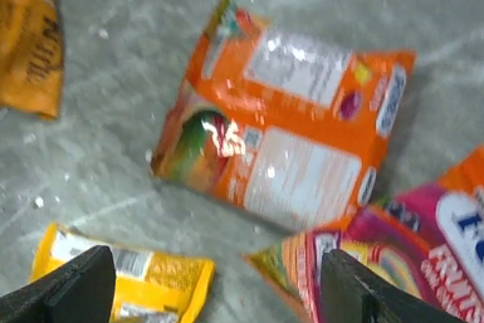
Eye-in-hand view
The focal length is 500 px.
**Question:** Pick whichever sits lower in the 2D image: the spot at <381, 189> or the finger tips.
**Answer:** the finger tips

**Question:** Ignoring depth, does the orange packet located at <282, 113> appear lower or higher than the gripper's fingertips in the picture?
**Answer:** higher

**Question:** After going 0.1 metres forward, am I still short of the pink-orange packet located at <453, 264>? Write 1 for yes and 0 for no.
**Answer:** 0

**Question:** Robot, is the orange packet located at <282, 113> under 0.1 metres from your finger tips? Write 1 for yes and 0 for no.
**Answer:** 0

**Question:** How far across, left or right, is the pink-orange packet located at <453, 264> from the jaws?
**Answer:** right: 0.123 metres

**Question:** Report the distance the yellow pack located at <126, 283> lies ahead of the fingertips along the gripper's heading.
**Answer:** 0.082 metres

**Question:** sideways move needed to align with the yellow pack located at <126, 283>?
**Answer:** left: 0.070 metres

